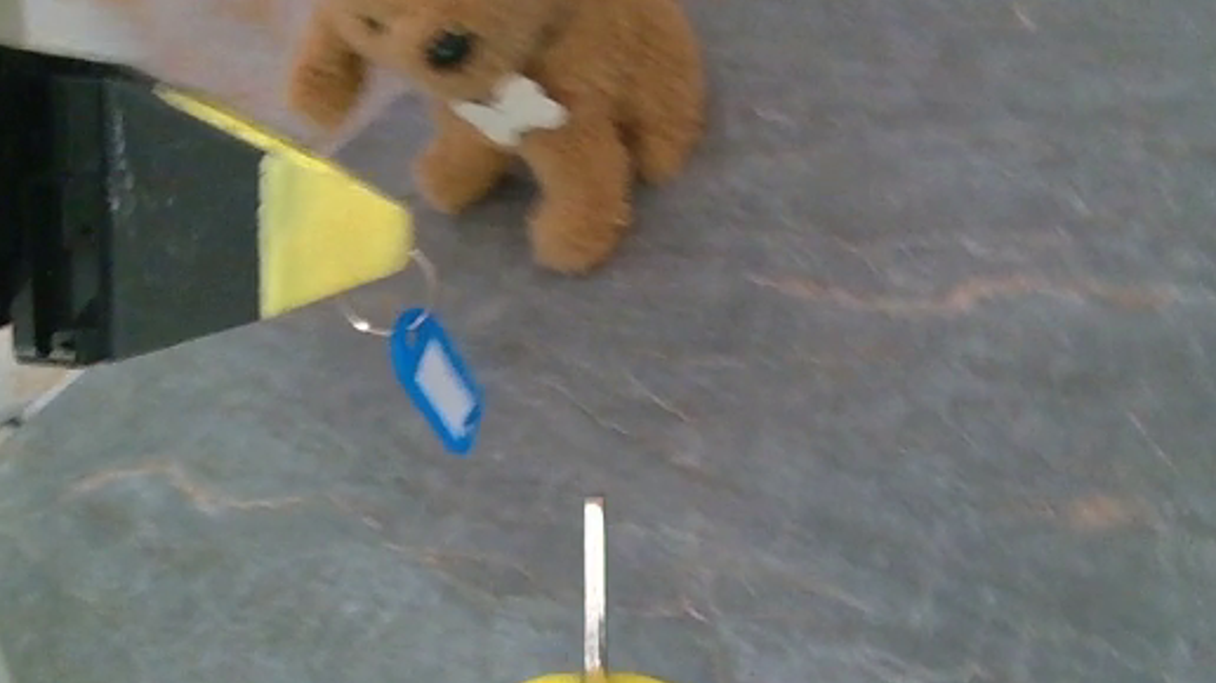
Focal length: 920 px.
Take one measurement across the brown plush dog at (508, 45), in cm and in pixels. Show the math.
Actual size: about 21.1 cm
Edge pixels: (300, 45), (698, 45)
Apparent size = 698 - 300 = 398 px
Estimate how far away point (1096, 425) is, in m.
0.345
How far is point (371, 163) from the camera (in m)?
0.638
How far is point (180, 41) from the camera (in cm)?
64.5
